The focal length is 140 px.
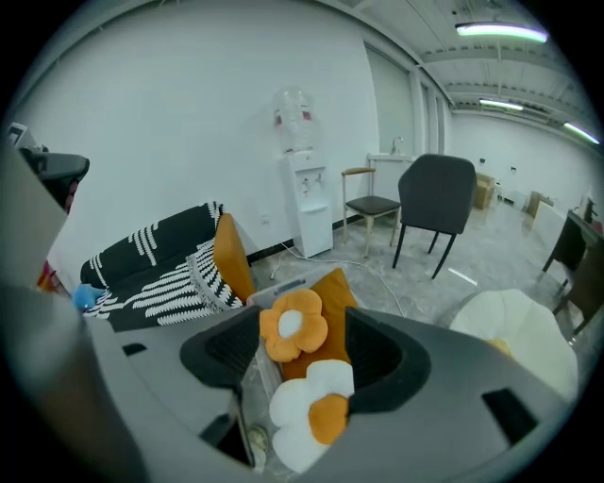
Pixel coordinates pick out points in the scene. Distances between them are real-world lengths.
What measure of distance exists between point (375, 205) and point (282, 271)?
920mm

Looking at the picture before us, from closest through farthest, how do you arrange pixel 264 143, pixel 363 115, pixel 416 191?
pixel 416 191 < pixel 264 143 < pixel 363 115

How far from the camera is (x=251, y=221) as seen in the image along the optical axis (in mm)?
1148

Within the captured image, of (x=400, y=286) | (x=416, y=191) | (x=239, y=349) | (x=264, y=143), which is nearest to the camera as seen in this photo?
(x=239, y=349)

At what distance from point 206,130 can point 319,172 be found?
0.85 meters

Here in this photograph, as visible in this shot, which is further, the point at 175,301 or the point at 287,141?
the point at 287,141

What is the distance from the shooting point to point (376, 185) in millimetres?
1516

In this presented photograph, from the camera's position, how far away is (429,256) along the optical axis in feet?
3.28

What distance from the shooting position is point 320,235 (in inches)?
46.43

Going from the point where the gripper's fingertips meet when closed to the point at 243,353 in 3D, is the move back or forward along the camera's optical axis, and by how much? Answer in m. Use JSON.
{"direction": "back", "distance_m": 0.037}

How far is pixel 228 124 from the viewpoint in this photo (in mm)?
768

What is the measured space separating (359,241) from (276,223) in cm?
81.3

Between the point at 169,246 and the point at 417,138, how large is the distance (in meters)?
3.86

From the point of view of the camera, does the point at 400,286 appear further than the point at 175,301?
Yes

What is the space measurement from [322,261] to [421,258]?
863 mm

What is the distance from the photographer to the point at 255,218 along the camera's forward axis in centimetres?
115.3

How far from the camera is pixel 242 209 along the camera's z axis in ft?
3.52

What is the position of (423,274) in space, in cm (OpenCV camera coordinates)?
(91.5, 26.3, 85.9)

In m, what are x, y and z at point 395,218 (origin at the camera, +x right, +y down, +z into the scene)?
(0.809, -0.183, 1.079)

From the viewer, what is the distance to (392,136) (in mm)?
1668

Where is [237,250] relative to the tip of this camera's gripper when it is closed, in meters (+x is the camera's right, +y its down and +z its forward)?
(-0.297, -0.002, 0.541)

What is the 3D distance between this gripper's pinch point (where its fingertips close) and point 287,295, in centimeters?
53.1

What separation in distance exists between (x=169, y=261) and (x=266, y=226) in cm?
80.8

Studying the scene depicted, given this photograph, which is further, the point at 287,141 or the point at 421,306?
the point at 287,141

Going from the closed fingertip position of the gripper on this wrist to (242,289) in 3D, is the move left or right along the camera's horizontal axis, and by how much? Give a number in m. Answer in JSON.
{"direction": "left", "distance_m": 0.251}

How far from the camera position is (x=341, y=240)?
4.659ft

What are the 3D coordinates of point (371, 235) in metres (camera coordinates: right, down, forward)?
(0.737, -0.047, 1.404)
